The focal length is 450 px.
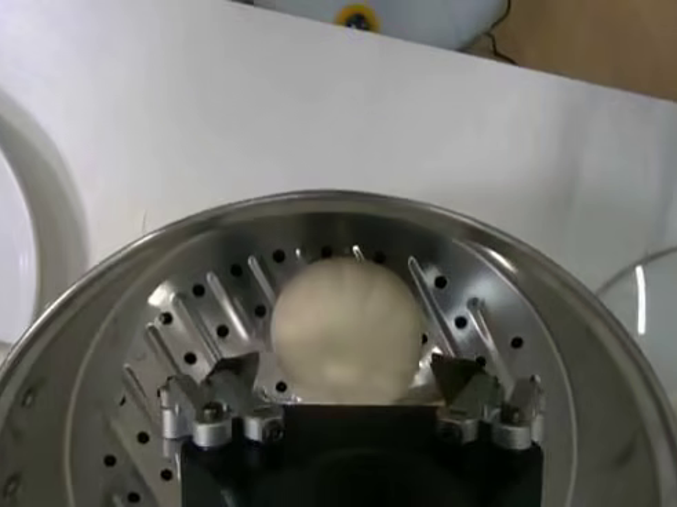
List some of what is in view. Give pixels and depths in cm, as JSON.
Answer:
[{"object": "perforated tray", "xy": [189, 310], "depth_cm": 23.7}]

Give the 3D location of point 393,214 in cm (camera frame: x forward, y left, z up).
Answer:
(17.0, -2.0, 1.5)

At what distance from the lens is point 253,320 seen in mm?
239

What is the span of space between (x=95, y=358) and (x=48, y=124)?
0.739ft

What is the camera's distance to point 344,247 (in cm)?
23.6

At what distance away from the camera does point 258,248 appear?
232 millimetres

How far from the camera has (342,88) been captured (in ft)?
1.20

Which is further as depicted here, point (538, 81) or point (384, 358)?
point (538, 81)

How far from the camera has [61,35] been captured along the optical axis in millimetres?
345

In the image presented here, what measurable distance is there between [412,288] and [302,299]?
2.63 inches

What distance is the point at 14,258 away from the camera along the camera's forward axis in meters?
0.35

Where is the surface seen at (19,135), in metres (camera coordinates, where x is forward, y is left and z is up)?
(0.351, 0.256, 0.094)

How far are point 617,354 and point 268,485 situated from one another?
0.14m

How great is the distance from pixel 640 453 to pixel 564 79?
0.30 metres

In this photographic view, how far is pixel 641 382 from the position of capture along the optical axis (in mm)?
177

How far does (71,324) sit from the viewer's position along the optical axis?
18.8cm

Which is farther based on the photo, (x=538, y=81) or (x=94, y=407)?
(x=538, y=81)

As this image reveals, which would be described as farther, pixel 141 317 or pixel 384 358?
pixel 141 317
